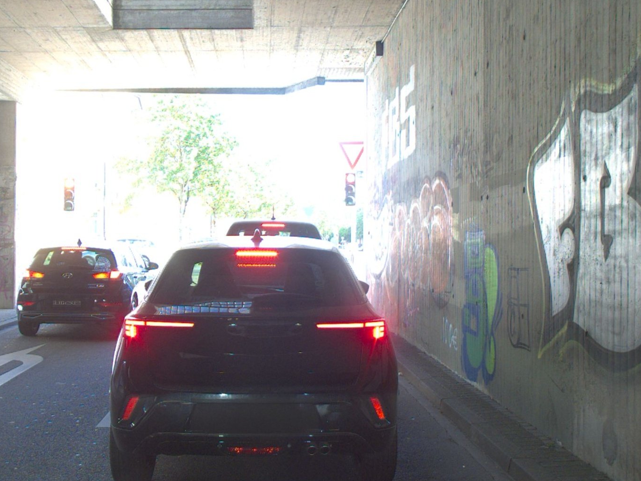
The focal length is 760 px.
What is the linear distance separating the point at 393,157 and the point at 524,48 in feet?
20.8

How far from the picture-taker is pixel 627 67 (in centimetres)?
472

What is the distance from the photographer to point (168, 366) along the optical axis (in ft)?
14.1

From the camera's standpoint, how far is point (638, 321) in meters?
4.57

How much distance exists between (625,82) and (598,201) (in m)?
0.76

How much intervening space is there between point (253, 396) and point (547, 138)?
3.24 m

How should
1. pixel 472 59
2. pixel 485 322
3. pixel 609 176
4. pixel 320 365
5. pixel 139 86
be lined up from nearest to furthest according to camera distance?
pixel 320 365 → pixel 609 176 → pixel 485 322 → pixel 472 59 → pixel 139 86

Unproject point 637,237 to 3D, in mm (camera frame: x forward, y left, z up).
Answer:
(4584, -1880, 14)

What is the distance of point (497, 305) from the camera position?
288 inches

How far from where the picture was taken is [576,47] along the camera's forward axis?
545 cm

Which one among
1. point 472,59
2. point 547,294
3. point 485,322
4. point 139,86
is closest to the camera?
point 547,294

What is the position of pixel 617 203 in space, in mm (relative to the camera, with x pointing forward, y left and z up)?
(4846, -1862, 225)

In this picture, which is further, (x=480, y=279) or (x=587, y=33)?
(x=480, y=279)

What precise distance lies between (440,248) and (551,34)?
12.5ft

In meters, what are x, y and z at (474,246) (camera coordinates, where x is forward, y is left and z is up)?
(7.95, -1.60, -0.06)

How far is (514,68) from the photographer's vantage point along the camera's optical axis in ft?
22.1

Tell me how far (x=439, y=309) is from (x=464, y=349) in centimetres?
121

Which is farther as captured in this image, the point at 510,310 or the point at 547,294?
the point at 510,310

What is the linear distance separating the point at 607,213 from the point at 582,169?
1.53 feet

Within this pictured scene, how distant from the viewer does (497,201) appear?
7.25 meters

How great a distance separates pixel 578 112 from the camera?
548 centimetres

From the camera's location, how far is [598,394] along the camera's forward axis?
509 cm

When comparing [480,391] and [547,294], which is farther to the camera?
[480,391]
